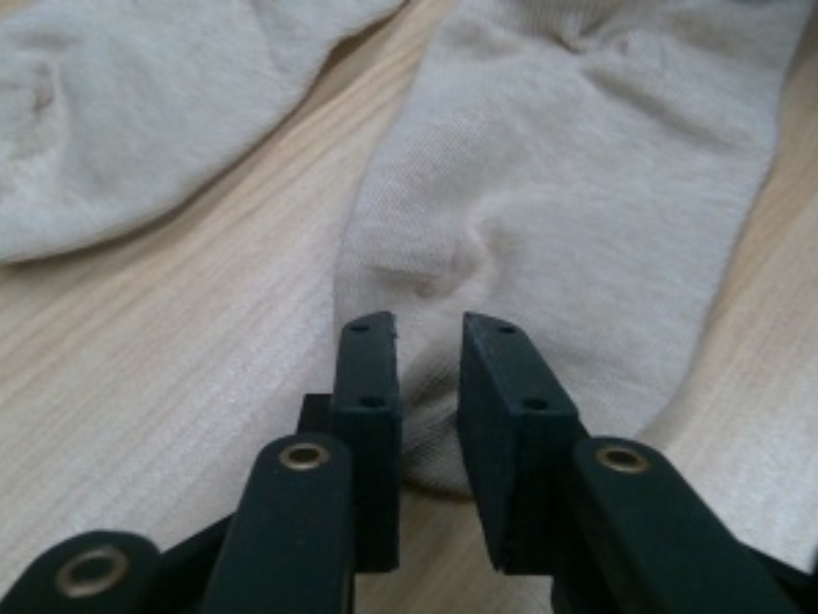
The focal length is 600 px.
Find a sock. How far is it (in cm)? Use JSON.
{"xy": [568, 166], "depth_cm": 13.0}
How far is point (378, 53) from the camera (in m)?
0.162
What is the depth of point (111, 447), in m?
0.115
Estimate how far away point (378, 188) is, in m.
0.119
